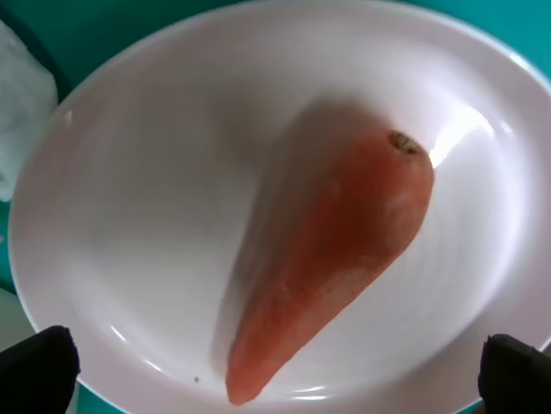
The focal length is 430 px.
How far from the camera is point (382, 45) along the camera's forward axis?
0.365 ft

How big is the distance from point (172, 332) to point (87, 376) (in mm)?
35

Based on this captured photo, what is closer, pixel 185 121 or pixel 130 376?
pixel 185 121

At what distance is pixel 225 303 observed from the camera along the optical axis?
0.551ft

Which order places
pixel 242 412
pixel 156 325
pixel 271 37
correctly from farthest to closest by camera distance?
pixel 242 412 > pixel 156 325 > pixel 271 37

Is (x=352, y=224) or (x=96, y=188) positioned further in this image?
(x=96, y=188)

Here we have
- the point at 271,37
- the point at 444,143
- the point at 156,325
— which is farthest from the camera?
the point at 156,325

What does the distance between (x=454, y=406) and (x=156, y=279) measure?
0.132 metres

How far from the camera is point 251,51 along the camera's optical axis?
0.114 metres

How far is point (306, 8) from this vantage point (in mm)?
99

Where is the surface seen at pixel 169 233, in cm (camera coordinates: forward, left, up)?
(14.9, 3.7, -0.9)

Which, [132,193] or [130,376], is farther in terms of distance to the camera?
[130,376]

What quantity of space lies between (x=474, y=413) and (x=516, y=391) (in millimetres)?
170

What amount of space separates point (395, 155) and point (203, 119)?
5.7 cm

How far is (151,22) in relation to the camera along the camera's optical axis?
0.115 m

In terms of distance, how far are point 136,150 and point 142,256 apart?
42mm

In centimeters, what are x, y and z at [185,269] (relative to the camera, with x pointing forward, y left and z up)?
(15.8, 3.3, -2.3)

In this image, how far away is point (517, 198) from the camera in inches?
5.60

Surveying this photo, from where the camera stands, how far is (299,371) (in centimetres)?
19.1

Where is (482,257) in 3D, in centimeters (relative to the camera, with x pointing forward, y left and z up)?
(15.8, -7.7, -1.9)

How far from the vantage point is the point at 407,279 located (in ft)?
0.536

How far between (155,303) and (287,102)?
0.307 feet

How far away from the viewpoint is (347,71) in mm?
118
